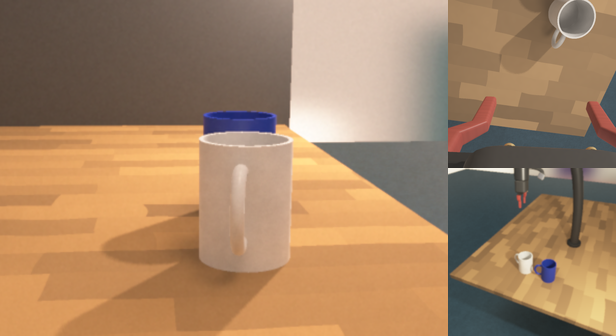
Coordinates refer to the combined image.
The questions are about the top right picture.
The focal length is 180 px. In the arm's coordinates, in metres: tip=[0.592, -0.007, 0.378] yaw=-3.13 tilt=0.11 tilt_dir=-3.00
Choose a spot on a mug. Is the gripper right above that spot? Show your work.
Mug: at (571, 18)
Spot straight below the gripper: (521, 26)
Error right in the picture ≈ 0.115 m
Error up in the picture ≈ 0.024 m
Picture right, in the arm's axes = (cos(yaw), sin(yaw)) = (cos(-3.13), sin(-3.13)) = (-1.000, -0.012)
Picture up, in the arm's axes = (-sin(yaw), cos(yaw)) = (0.012, -1.000)
Move = error right * picture right + error up * picture up = 0.115 * (-1.000, -0.012) + 0.024 * (0.012, -1.000) = (-0.115, -0.025) m
New position = tip + move = (0.592, -0.007) + (-0.115, -0.025) = (0.477, -0.032) m
Distance to move = sqrt((-0.115)^2 + (-0.025)^2) = 0.118 m
Lined up (within 0.02 m)? 0.118 >= 0.02, so no
